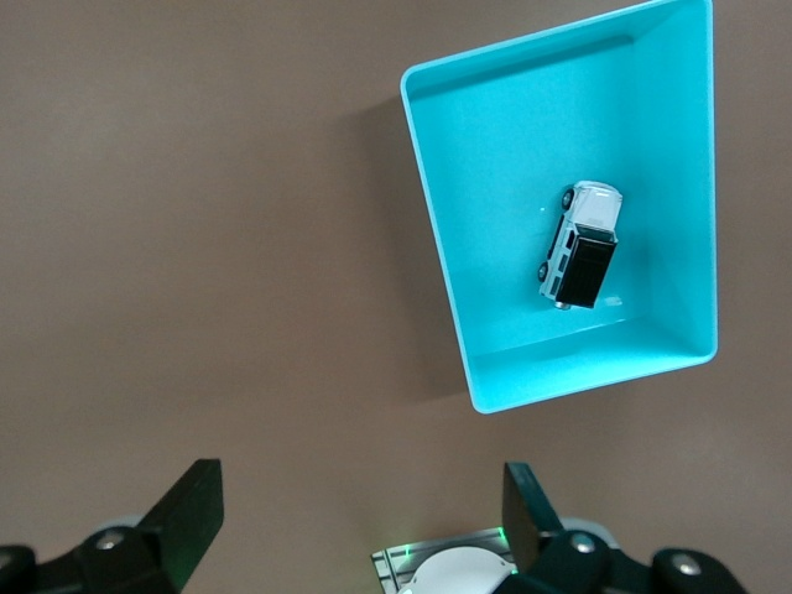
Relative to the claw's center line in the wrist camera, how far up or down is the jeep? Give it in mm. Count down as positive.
-76
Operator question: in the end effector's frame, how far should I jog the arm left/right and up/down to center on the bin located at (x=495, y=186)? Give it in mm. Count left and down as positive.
-115, -137
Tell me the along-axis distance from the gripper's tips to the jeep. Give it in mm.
311
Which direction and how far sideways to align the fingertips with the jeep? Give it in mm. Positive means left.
-190
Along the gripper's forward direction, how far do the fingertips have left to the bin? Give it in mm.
350
